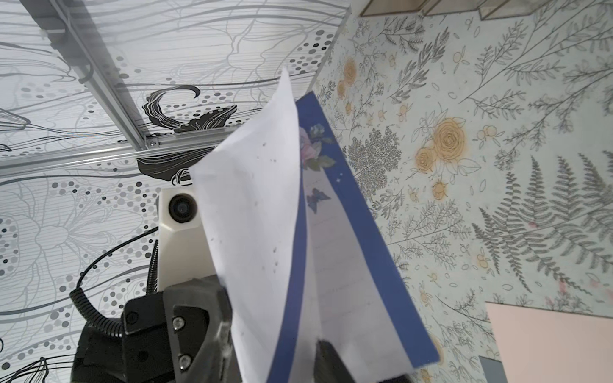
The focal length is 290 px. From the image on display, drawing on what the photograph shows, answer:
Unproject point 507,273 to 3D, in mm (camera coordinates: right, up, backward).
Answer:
(187, -72, -299)

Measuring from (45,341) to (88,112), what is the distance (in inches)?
20.10

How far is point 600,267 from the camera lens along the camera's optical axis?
23.4 cm

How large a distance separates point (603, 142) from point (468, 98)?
0.108 meters

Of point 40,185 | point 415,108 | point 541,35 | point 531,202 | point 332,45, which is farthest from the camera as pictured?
point 40,185

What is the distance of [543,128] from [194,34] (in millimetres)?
464

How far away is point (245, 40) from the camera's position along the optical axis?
503 mm

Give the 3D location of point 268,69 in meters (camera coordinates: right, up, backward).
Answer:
(-0.083, 0.240, -0.598)

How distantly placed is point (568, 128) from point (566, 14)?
73 millimetres

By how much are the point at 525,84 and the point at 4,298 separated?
98.8 centimetres

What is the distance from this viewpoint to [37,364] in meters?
0.568

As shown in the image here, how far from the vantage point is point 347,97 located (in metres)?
0.511

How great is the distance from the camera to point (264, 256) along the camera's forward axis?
12.2cm

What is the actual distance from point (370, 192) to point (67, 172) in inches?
29.51

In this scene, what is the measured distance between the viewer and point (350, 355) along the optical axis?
0.327ft

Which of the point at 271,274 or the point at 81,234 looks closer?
the point at 271,274

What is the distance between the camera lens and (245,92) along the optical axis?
649mm

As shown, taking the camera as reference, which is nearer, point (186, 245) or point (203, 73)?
point (186, 245)

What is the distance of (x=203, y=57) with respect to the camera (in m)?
0.508

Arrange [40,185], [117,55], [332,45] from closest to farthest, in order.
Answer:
[117,55]
[332,45]
[40,185]

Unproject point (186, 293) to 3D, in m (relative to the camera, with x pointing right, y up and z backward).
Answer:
(-0.072, -0.057, -0.161)

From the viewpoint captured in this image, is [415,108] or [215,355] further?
[415,108]

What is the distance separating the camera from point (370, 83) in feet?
1.459
